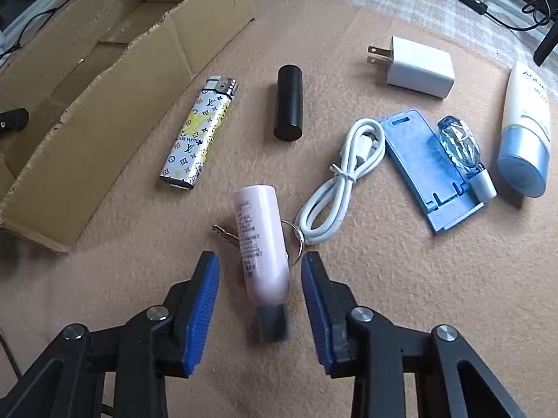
> Work out how far the blue stand near (420, 179) is from the pink tube near (260, 248). No need to be exact.
10 cm
> What's the 3D distance the black cylinder near (289, 102) to the patterned lighter near (200, 132)? No need to be exact.
6 cm
> I'm wondering how far the white charger near (420, 72) is from the small bottle near (462, 151). No need to be exact.
6 cm
> how wide would u say the pink tube is
No need to be exact.
2 cm
